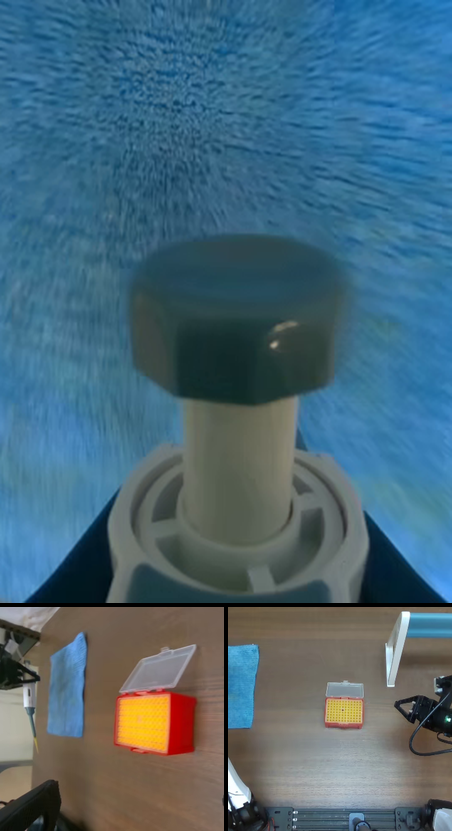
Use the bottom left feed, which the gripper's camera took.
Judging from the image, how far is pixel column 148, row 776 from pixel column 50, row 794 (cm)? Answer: 29.7
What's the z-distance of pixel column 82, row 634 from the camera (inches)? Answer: 23.6
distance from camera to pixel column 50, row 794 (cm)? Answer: 9.1
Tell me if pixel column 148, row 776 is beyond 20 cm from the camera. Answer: Yes
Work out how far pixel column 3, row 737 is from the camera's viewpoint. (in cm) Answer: 170.1
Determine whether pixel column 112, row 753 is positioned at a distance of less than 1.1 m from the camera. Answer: Yes
